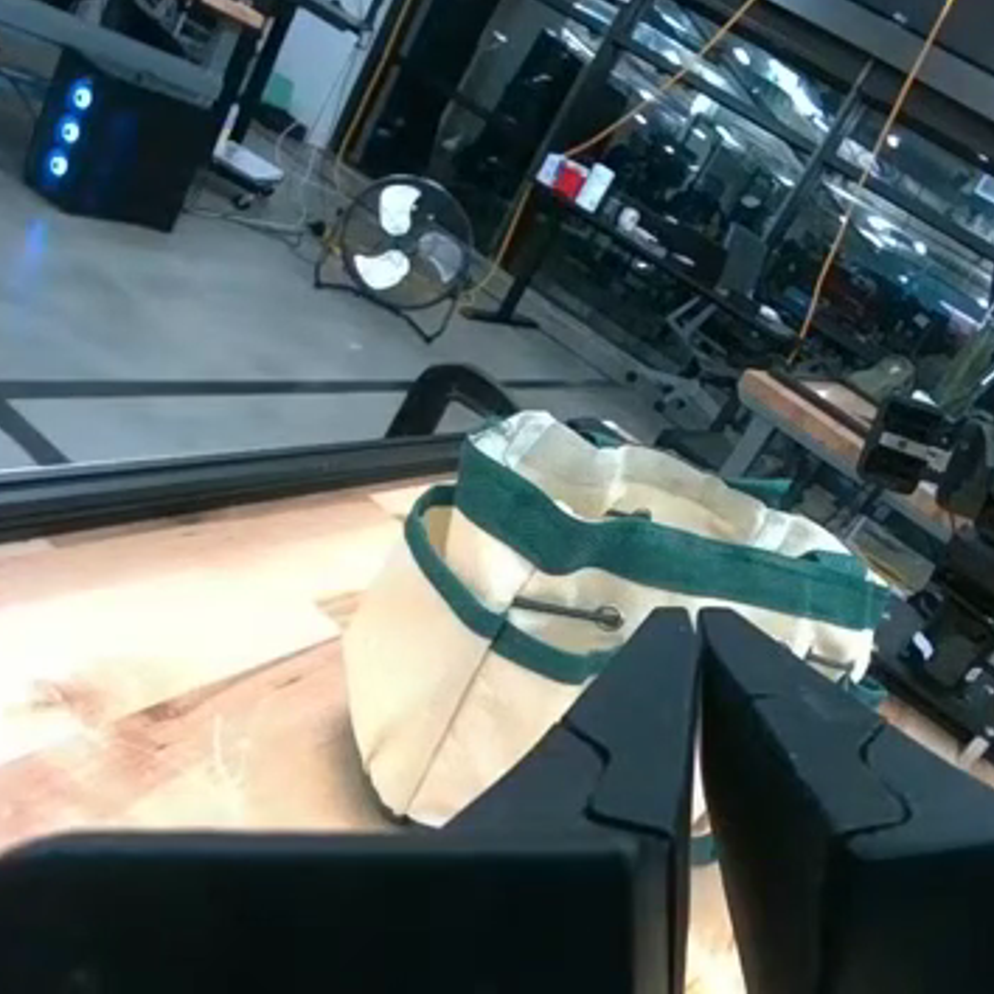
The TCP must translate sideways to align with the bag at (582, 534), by 22 millimetres left.
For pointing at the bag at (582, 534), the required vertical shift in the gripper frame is down.
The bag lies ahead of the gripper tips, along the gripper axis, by 175 millimetres.
